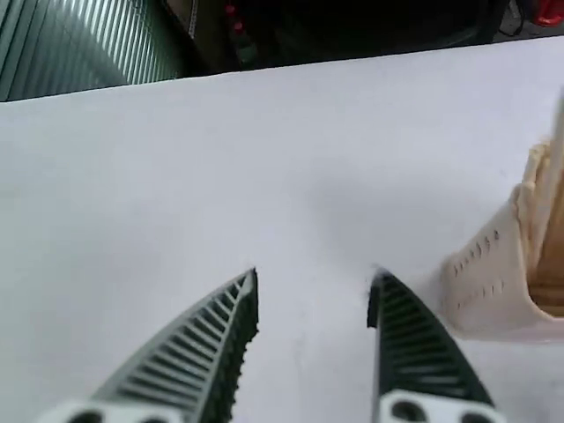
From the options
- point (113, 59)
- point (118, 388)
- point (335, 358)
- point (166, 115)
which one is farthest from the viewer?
point (113, 59)

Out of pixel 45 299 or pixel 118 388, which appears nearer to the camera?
pixel 118 388

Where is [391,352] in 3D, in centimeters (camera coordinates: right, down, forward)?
(2.5, 3.2, 9.2)

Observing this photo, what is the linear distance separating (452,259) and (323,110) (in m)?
0.208

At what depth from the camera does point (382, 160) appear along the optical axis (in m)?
0.410

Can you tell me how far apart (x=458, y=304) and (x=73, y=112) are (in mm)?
485

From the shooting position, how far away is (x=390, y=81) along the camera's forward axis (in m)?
0.440

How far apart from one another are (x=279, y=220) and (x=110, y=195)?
0.197 metres

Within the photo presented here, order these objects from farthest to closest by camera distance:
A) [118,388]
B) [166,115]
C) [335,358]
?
1. [166,115]
2. [335,358]
3. [118,388]

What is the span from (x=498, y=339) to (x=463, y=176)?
0.153 m

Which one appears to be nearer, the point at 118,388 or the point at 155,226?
the point at 118,388

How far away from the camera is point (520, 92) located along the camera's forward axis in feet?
1.328

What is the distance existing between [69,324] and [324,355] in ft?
0.838

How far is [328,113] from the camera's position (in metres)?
0.441

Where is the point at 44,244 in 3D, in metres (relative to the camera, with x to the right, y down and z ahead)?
(-0.260, 0.036, 0.437)

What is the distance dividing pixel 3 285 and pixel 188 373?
0.439m

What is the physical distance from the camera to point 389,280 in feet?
0.407

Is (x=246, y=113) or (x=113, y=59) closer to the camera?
(x=246, y=113)

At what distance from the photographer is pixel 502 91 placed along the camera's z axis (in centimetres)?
40.9

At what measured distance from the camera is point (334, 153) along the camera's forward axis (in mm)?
422

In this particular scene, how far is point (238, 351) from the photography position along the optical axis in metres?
0.104

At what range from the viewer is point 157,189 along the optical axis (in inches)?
17.41

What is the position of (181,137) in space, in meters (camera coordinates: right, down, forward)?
(-0.117, -0.087, 0.464)
